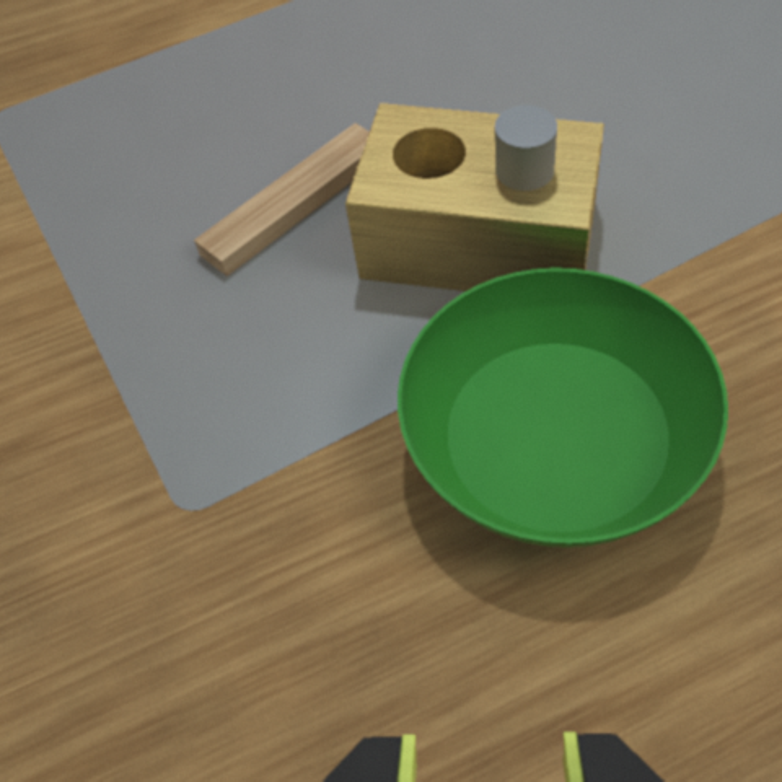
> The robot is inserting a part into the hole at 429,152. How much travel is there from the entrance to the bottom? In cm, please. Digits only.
1.9
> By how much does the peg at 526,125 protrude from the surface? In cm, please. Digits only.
1.9
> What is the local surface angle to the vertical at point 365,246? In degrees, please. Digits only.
0
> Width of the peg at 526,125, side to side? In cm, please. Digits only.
2.0
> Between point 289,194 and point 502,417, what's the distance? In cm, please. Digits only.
12.6
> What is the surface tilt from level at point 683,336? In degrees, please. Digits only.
71
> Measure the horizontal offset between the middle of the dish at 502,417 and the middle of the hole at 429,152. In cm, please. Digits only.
10.0
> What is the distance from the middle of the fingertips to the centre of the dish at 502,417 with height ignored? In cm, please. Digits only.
13.3
